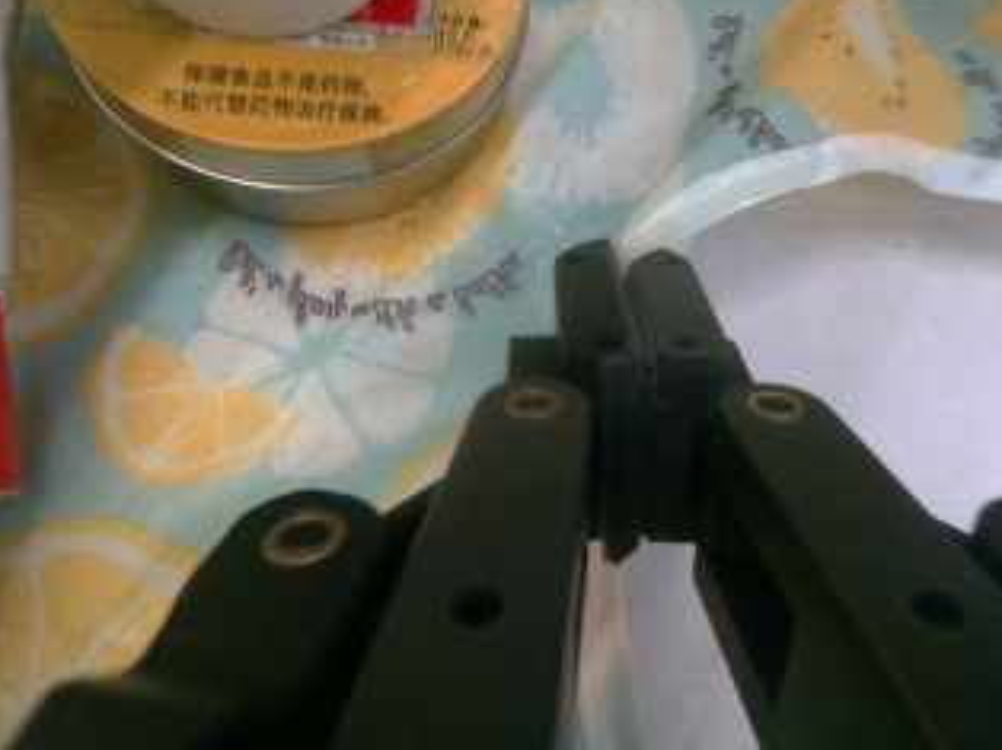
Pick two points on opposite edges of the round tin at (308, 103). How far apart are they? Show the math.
Actual span ≈ 5.7 cm
Endpoints: (100, 103), (499, 103)
Apparent span = 499 - 100 = 399 px
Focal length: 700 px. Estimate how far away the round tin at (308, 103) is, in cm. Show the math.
Depth = focal length × actual span / apparent span = 700 × 5.7 / 399 = 10.0 cm
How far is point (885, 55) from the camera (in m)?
0.140
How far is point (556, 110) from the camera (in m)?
0.127
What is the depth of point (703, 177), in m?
0.122
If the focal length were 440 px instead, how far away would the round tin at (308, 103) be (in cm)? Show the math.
Depth = focal length × actual span / apparent span = 440 × 5.7 / 399 = 6.3 cm
